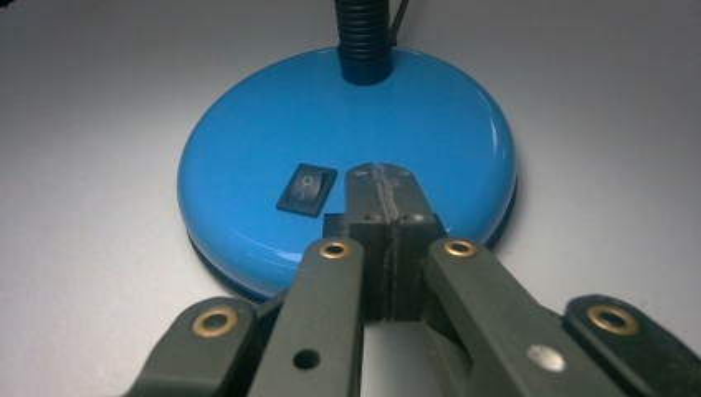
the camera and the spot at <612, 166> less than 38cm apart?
Yes.
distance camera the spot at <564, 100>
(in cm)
17.9cm.
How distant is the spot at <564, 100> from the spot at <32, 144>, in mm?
285mm.
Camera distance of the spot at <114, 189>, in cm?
16.9cm.
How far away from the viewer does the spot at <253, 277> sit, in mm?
117mm.
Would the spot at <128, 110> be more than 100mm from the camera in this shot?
Yes.
